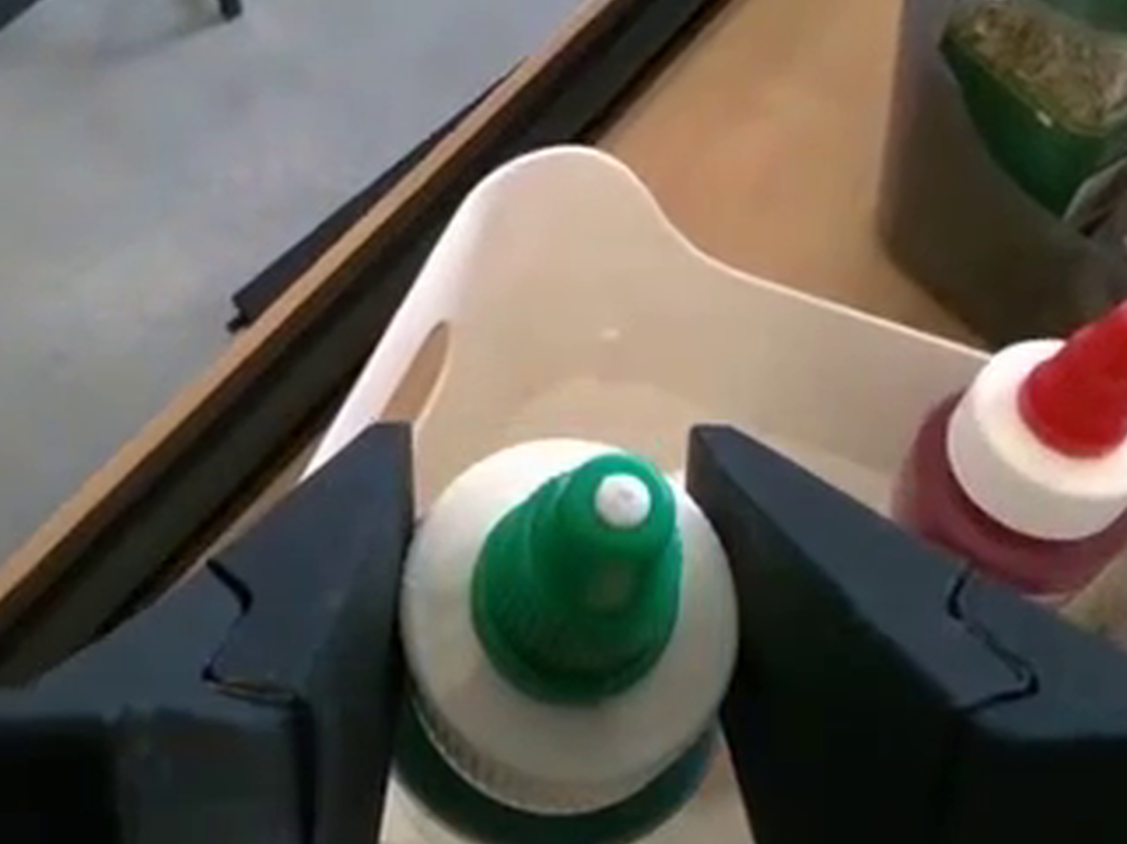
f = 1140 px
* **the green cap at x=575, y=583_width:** 0.015 m
